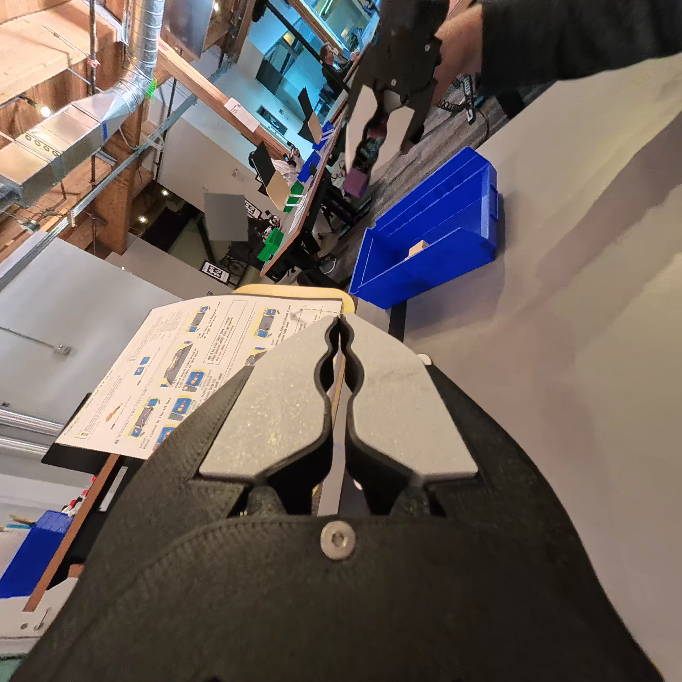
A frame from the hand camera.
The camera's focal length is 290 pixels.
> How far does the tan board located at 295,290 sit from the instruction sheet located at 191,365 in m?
~0.207 m
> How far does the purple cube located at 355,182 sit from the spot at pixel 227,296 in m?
~0.290 m
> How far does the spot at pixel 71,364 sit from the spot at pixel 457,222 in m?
~4.600 m
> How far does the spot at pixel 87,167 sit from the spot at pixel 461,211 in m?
~5.975 m
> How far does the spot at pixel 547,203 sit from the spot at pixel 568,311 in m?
~0.208 m
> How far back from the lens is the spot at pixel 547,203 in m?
~0.447 m
